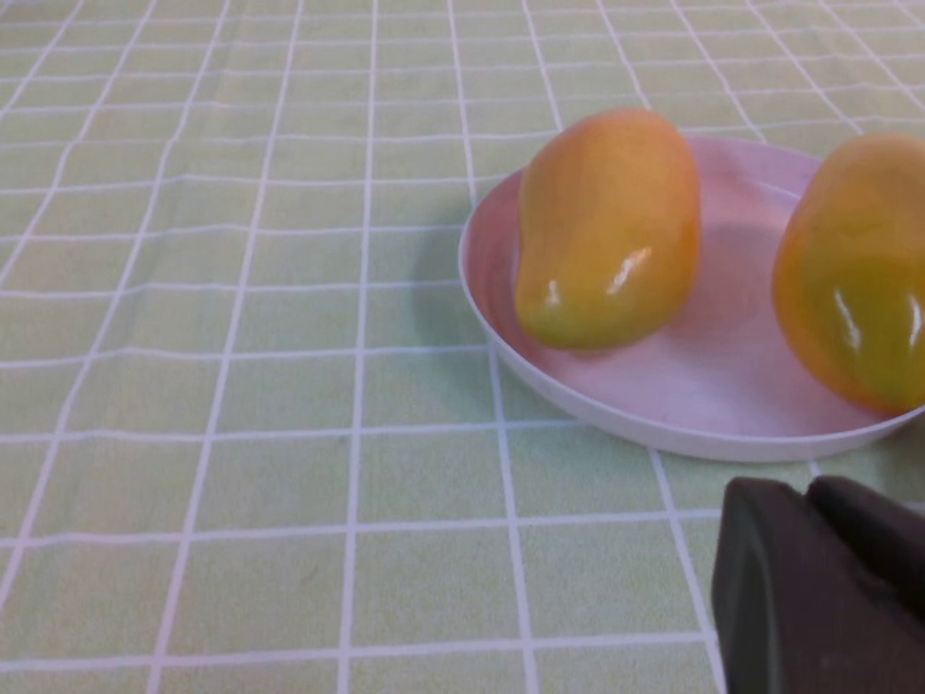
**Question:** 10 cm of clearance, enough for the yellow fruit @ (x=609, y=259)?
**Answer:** Yes

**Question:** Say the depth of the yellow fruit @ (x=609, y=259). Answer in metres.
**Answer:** Somewhere near 0.273 m.

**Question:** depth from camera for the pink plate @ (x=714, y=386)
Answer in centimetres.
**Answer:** Somewhere near 29.8 cm.

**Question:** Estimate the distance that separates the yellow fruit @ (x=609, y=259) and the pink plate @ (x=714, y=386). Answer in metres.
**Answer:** I'd say 0.062 m.

